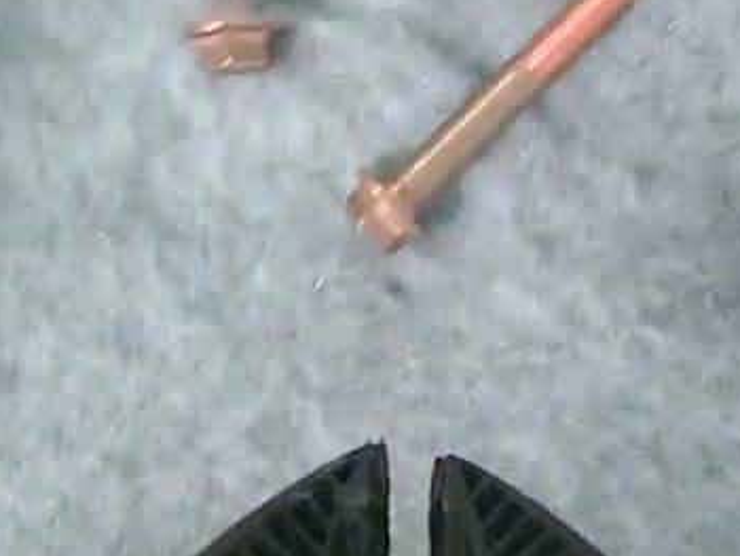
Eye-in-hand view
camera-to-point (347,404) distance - 22.2 centimeters.
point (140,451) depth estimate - 23.0 centimeters.
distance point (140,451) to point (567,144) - 12.2 centimeters.
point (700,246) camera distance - 20.6 centimeters.
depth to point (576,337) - 21.3 centimeters.
